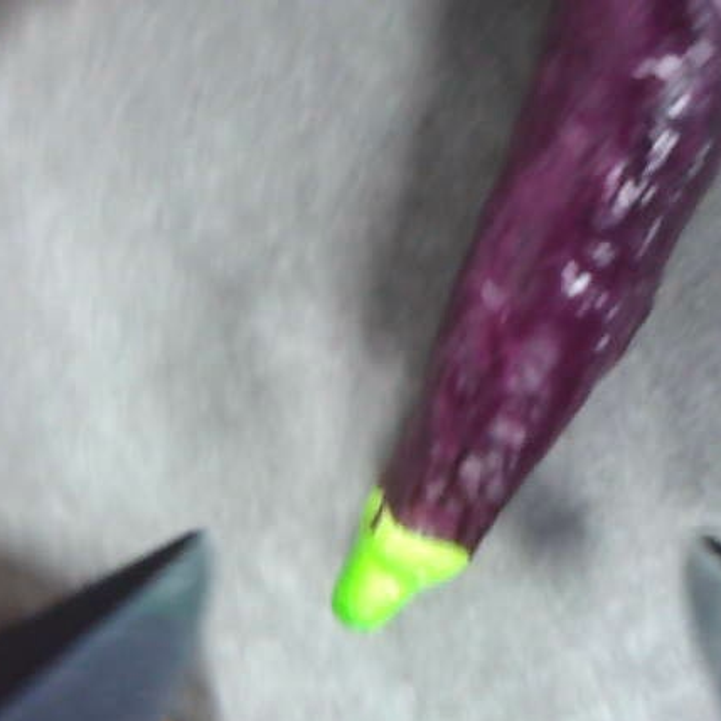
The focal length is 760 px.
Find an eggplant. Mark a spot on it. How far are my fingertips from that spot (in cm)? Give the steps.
Where the fingertips would meet: at (452, 548), depth ≈ 13.4 cm
Eggplant: at (644, 88), depth ≈ 11.8 cm
Ahead = object depth - fingertip depth = 11.8 - 13.4 = -1.6 cm
Right of the fingertips ≈ 3.0 cm
Down from the fingertips ≈ -7.4 cm
Distance = √(ahead² + right² + down²) = √((-1.6)² + 3.0² + (-7.4)²) = 8.1 cm
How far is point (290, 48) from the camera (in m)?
0.166
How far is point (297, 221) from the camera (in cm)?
16.7
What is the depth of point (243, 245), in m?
0.169
